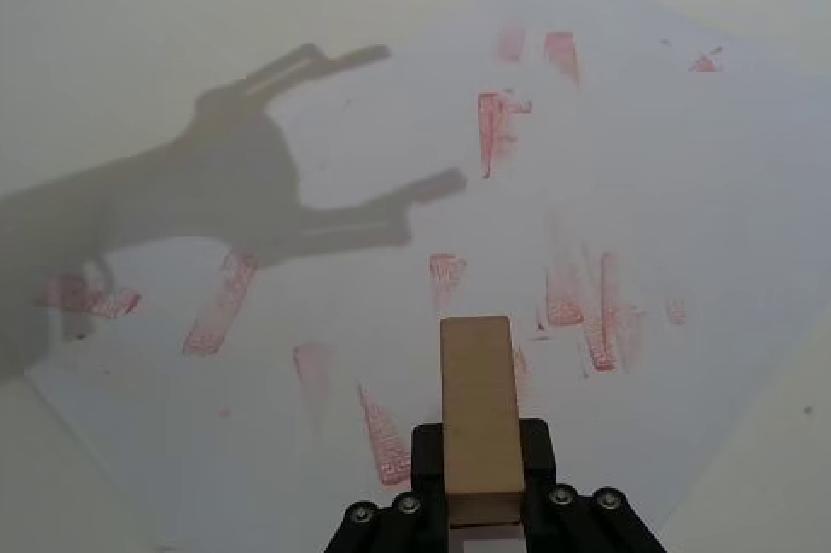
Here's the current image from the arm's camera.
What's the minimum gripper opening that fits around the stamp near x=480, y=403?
0.018 metres or so.
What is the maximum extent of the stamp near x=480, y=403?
Maybe 0.050 metres.
